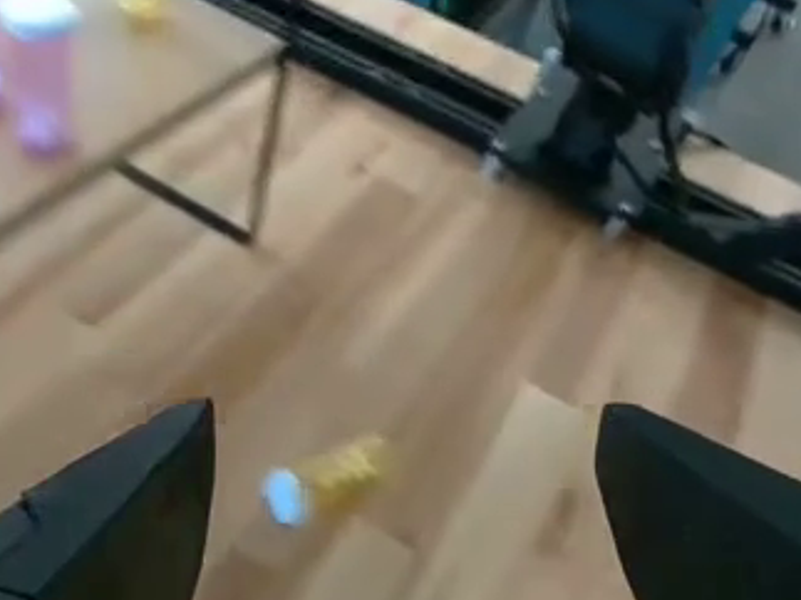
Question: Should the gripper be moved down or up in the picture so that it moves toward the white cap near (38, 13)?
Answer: up

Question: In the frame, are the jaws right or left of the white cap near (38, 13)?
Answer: right

